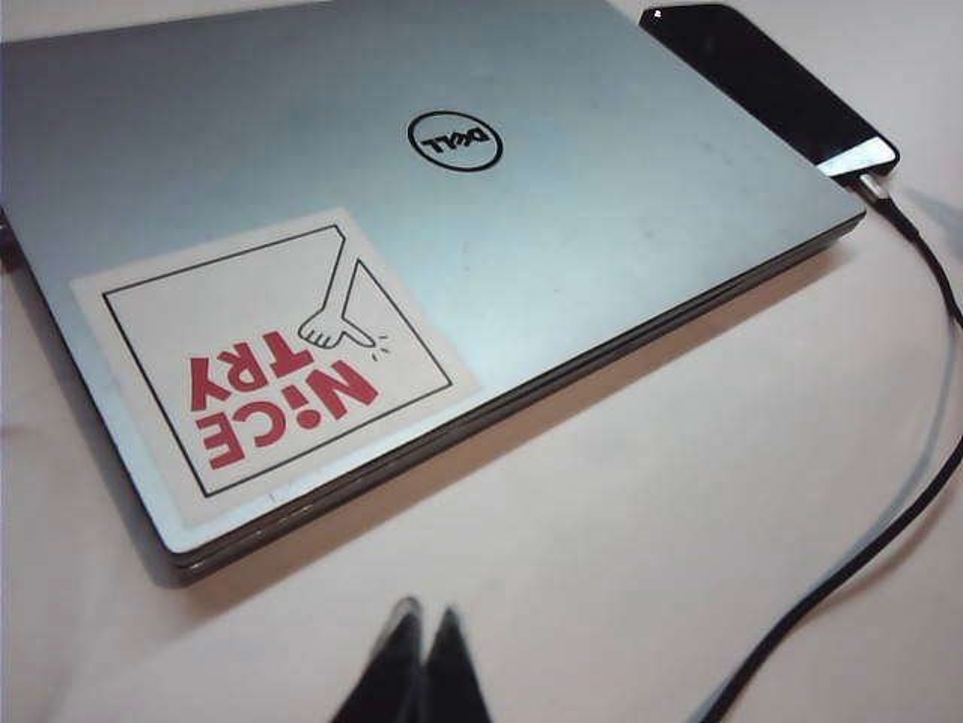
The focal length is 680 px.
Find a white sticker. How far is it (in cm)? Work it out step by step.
Pixel: (268, 350)
Endpoints: (127, 406), (398, 281)
Apparent size = √((398 - 127)² + (406 - 281)²) = 298 px
Physical size ≈ 9.0 cm
Distance from the camera = focal length · physical size / apparent size = 680 · 9.0 / 298 = 20.5 cm
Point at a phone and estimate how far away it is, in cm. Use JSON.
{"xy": [710, 36], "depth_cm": 42.1}
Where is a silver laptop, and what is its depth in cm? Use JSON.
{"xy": [325, 234], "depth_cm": 24.0}
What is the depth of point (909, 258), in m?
0.338
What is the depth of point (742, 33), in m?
0.433
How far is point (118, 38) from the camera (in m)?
0.282
